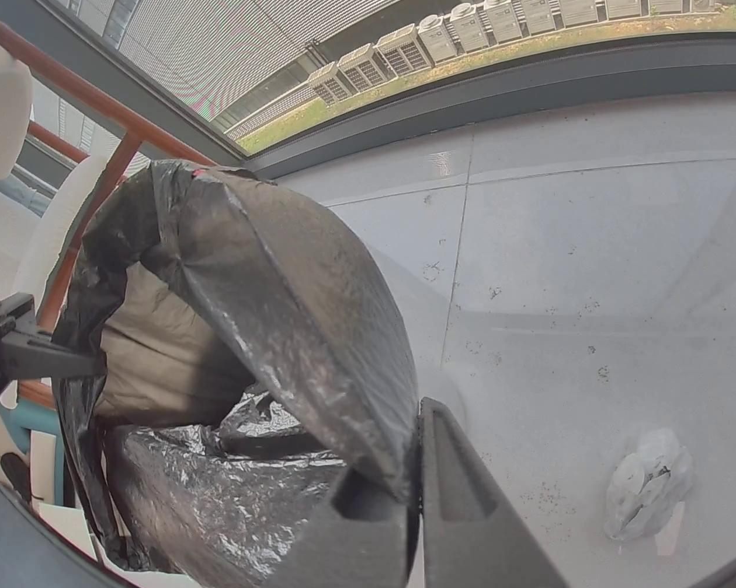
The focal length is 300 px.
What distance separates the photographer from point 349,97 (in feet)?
1.927

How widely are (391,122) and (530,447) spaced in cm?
57.5

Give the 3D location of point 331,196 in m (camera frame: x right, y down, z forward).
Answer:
(-0.084, -0.210, 0.648)

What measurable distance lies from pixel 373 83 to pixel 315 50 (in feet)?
0.447

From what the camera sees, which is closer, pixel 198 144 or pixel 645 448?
pixel 645 448

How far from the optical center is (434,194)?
1.559ft

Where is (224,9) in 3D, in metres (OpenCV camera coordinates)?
(-0.309, -0.533, 0.417)

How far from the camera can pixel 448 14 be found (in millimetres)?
347

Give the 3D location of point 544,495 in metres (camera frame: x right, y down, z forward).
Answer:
(0.177, 0.224, 0.263)

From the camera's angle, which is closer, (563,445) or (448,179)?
(563,445)

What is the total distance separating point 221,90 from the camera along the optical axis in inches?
25.55

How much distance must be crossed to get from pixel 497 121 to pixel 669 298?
392 mm

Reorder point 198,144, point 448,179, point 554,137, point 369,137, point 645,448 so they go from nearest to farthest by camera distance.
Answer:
point 645,448, point 554,137, point 448,179, point 369,137, point 198,144

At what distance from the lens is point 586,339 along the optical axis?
0.283m

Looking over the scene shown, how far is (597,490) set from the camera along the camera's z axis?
9.08 inches

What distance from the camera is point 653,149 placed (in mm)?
265

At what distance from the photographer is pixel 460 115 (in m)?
0.457

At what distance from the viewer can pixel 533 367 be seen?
312mm

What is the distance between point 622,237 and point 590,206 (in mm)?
61

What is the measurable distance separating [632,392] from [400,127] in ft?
1.857

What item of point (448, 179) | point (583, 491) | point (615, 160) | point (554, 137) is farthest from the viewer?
point (448, 179)

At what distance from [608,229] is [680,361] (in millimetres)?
176

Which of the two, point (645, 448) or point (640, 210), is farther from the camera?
point (640, 210)
